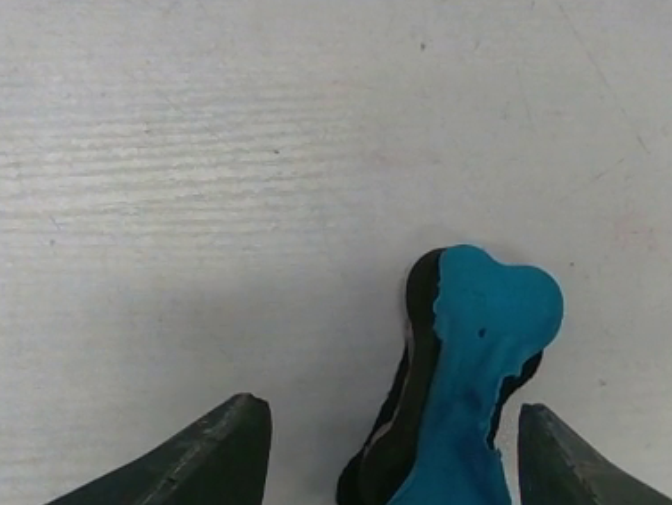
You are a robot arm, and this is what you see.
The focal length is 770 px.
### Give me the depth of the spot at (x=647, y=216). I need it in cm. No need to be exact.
22 centimeters.

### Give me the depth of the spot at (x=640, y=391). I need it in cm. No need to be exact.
21 centimeters.

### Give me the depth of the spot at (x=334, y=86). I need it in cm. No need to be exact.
20 centimeters.

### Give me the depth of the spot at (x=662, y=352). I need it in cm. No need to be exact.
22 centimeters.

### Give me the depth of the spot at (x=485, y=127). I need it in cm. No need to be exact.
21 centimeters.

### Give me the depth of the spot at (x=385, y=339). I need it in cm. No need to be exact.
20 centimeters.

